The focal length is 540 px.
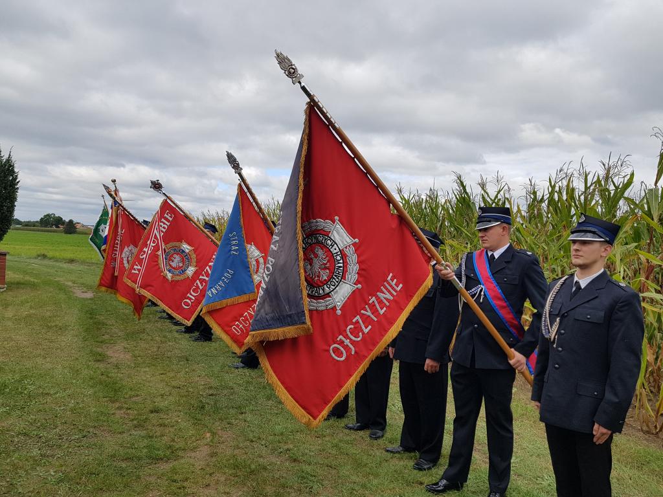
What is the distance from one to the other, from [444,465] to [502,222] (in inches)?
80.2

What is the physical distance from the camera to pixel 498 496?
3598mm

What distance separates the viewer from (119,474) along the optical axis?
3918 millimetres

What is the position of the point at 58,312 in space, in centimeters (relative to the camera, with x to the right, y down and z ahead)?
(-580, 136, 1144)

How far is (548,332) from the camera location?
296cm

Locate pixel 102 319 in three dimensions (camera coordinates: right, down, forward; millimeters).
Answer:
(-4784, 1482, 11242)

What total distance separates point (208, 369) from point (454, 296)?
4628 millimetres

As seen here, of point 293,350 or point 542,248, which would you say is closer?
point 293,350

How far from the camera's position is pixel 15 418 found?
4.93 metres

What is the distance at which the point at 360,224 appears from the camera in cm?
349

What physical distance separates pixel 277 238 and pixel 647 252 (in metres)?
3.79

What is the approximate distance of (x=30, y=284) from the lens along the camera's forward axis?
15.2m

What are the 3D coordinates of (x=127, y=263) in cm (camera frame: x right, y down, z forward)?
(-396, 28, 1045)

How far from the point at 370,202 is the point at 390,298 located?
0.63m

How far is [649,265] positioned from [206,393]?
4.87 meters

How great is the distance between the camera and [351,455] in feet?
14.7

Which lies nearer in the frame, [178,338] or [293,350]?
[293,350]

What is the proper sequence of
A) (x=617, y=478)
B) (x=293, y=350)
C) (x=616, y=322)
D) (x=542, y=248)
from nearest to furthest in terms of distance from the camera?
1. (x=616, y=322)
2. (x=293, y=350)
3. (x=617, y=478)
4. (x=542, y=248)

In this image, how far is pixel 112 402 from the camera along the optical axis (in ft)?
18.7

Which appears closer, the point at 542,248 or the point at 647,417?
the point at 647,417

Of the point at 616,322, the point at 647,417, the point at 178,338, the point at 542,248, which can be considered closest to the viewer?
the point at 616,322

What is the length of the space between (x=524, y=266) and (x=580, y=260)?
797mm

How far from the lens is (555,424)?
2.75 metres
